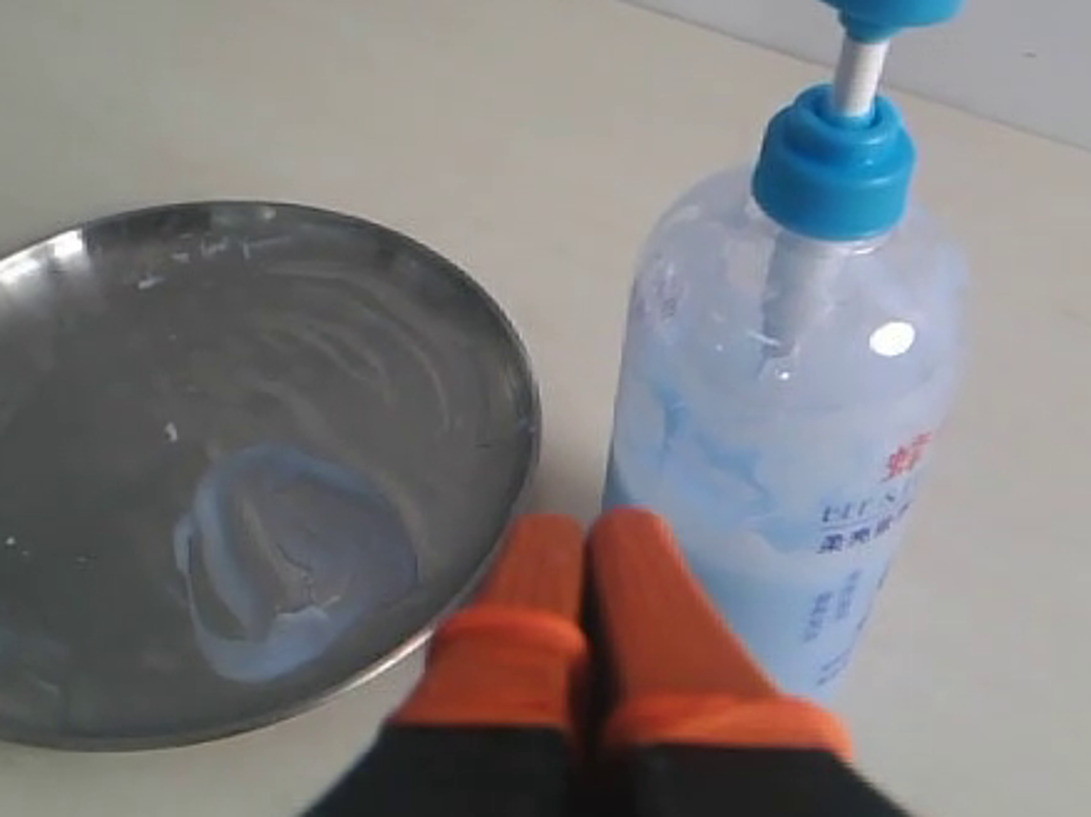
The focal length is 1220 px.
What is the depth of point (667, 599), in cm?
9.8
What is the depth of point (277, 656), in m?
0.411
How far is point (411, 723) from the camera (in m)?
0.081
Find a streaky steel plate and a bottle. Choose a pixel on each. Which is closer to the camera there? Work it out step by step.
Streaky steel plate: at (185, 465), depth ≈ 46.7 cm
Bottle: at (791, 341), depth ≈ 28.9 cm
Comparison: 28.9 < 46.7
Closer: bottle
